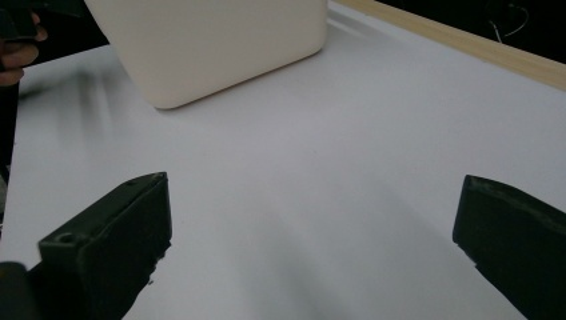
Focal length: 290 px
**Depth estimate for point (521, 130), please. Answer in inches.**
About 9.8 inches from the camera.

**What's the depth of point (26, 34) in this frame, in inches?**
Looks like 13.4 inches.

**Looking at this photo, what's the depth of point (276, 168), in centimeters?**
Roughly 25.3 centimeters.

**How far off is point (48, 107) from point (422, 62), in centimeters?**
Straight line: 47.3 centimeters.

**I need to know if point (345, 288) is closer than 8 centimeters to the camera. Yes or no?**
no

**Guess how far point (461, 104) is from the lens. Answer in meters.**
It's 0.282 meters away.

